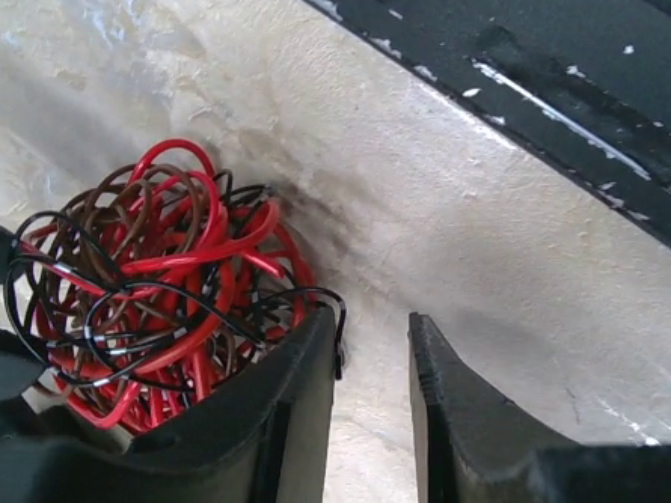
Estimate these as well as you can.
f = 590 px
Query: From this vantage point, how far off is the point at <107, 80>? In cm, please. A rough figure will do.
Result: The depth is 20 cm.
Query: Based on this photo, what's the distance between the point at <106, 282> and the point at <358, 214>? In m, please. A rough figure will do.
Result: About 0.07 m apart.
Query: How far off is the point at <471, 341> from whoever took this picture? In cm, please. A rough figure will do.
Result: 16 cm or so.
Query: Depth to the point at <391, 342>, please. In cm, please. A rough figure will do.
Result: That's 18 cm.
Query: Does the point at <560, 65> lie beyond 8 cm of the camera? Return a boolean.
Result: True
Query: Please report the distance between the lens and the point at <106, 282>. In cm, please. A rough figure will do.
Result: Approximately 15 cm.
